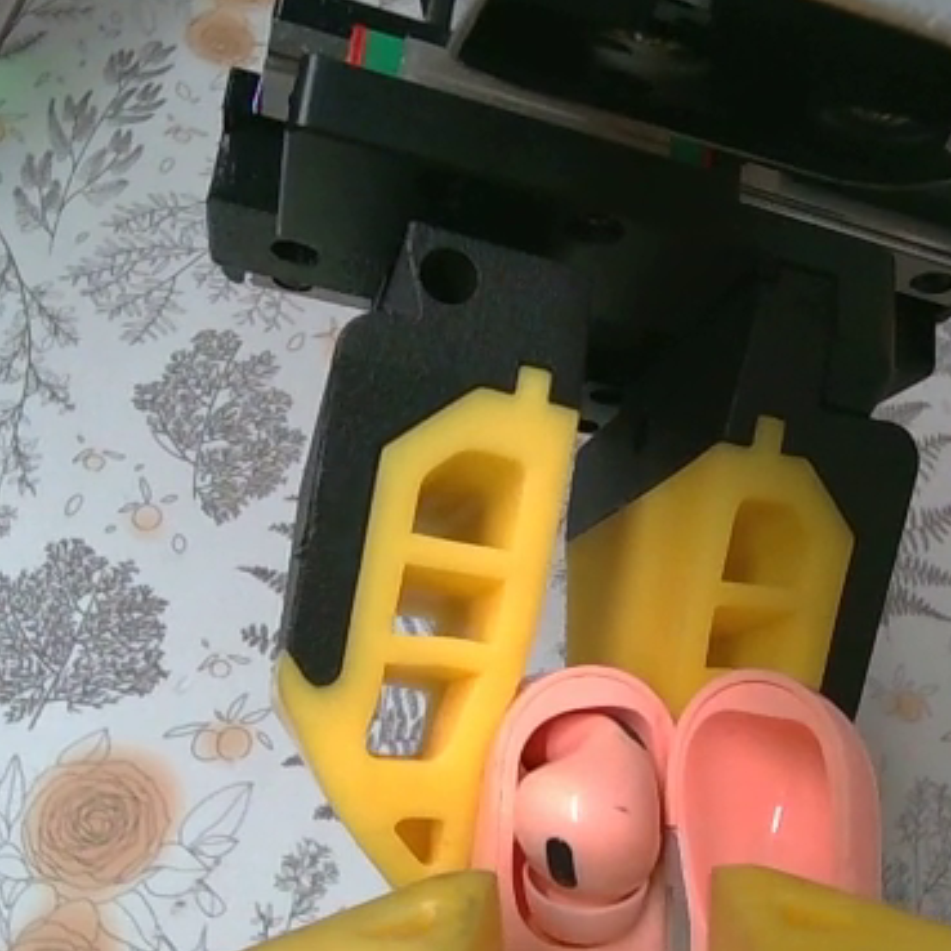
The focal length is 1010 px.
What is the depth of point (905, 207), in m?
0.128
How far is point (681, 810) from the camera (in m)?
0.102
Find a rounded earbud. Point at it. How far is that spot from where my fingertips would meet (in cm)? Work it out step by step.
Where the fingertips would meet: pixel (607, 916), depth ~ 9.3 cm
Rounded earbud: pixel (591, 805), depth ~ 9.7 cm
Forward = object depth - fingertip depth = 9.7 - 9.3 = 0.4 cm
Right of the fingertips ~ -0.2 cm
Down from the fingertips ~ -0.9 cm
Distance = sqrt(forward**2 + right**2 + down**2) = sqrt(0.4**2 + (-0.2)**2 + (-0.9)**2) = 1.0 cm
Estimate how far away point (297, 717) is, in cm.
10.4
